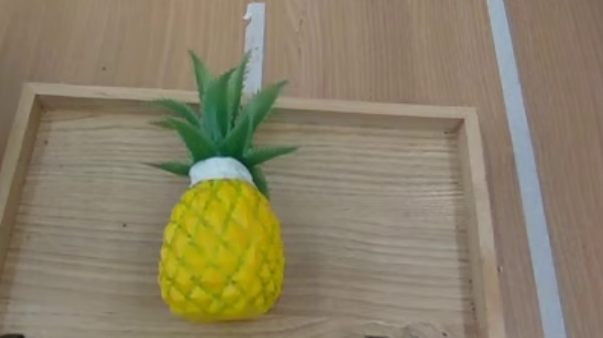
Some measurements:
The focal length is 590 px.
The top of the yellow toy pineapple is 2.8 in above the table.
